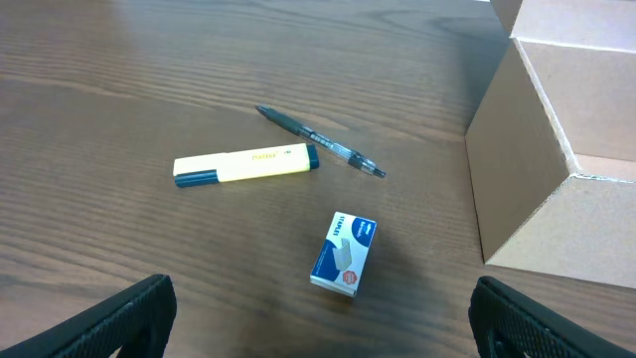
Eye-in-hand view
How far off is the pen from whoever took this picture (metres)?
0.279
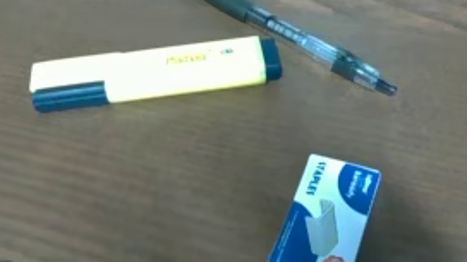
How far off is the yellow highlighter from whoever took this picture (metres)?
0.259
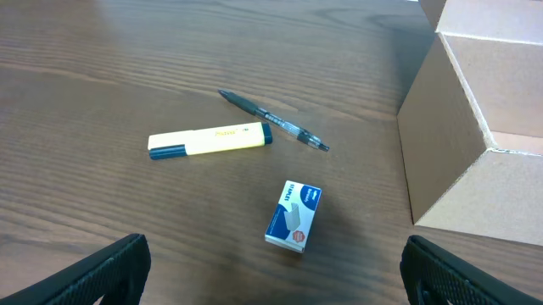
How far off is the highlighter from whoever took this picture (metres)?
0.266
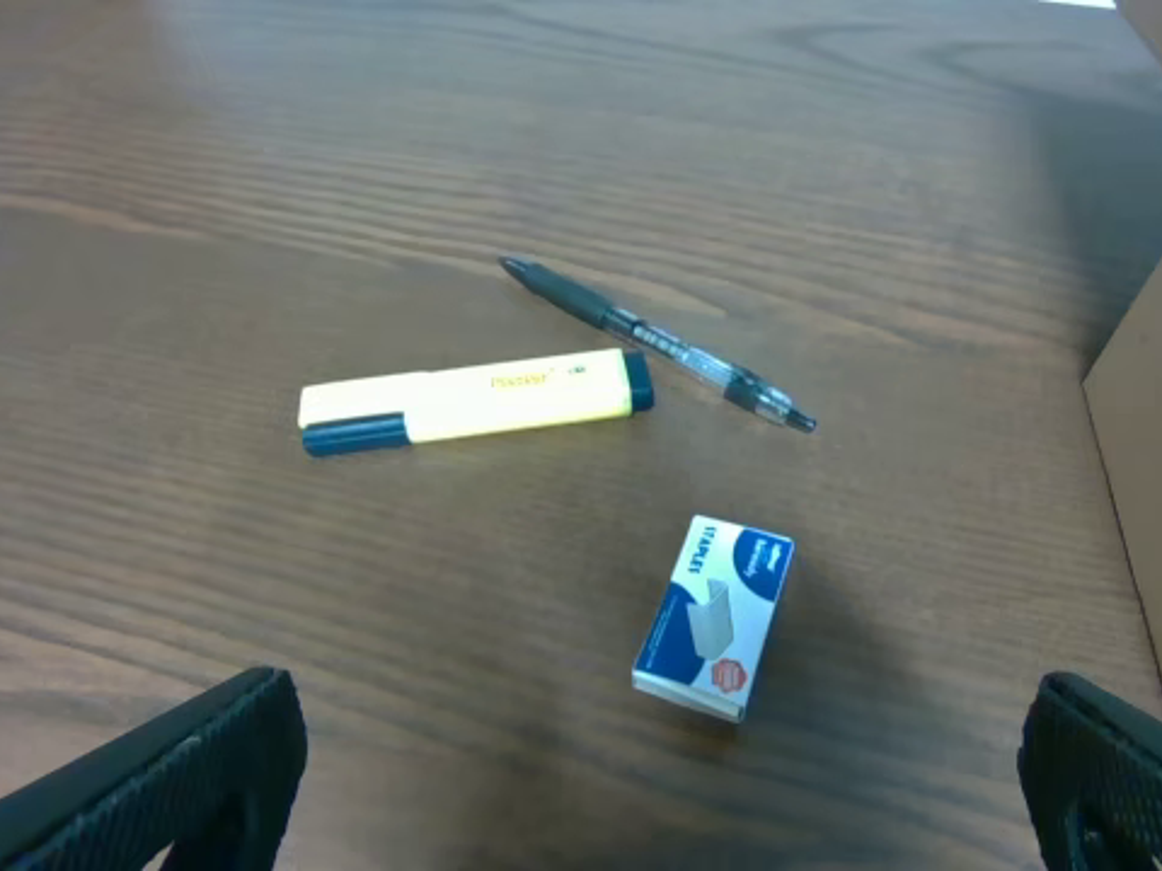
How far off is the dark pen from whoever took this picture (metres)?
0.279
